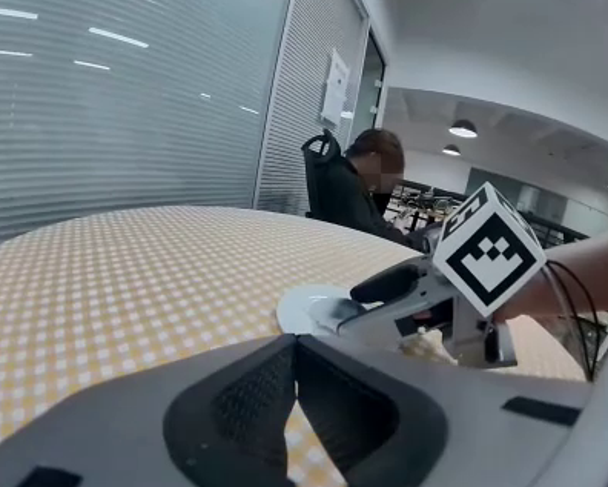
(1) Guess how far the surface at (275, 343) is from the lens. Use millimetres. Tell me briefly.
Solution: About 101 mm.
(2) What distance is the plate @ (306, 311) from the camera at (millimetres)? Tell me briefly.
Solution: Roughly 285 mm.
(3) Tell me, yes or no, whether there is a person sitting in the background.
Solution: Yes, a person in dark clothing is sitting in the background.
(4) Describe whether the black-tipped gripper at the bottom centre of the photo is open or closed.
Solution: Closed, or nearly closed
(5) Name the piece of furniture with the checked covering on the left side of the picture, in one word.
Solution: Table
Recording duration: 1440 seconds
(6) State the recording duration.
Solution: The recording duration is 1440 seconds.
